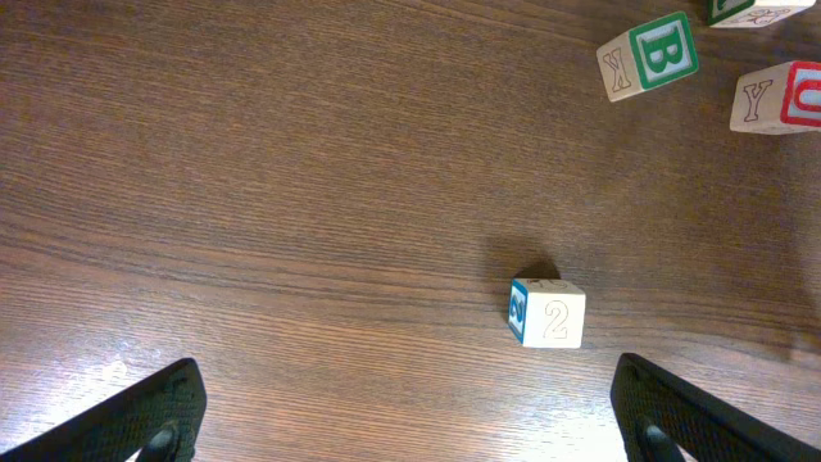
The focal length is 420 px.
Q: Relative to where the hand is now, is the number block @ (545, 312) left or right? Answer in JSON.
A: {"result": "right"}
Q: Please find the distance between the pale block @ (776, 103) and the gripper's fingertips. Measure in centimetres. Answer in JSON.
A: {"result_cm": 23.7}
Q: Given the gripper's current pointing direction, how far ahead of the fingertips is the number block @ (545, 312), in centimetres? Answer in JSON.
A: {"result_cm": 10.1}
